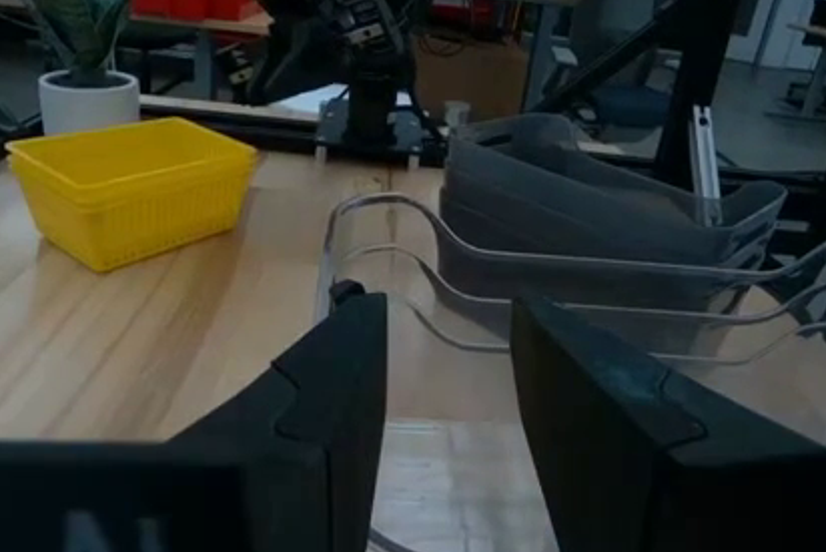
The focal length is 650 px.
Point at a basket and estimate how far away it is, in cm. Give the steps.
Location: (137, 185)
Edge pixels: (31, 210), (249, 177)
Size in pixels = sqrt((249 - 31)^2 + (210 - 177)^2) = 220 px
True size: about 17.0 cm
Distance = focal length * true size / size in pixels = 650 * 17.0 / 220 = 50.2 cm
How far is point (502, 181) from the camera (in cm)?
42.8
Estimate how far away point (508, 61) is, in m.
2.718
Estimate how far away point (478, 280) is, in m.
0.466
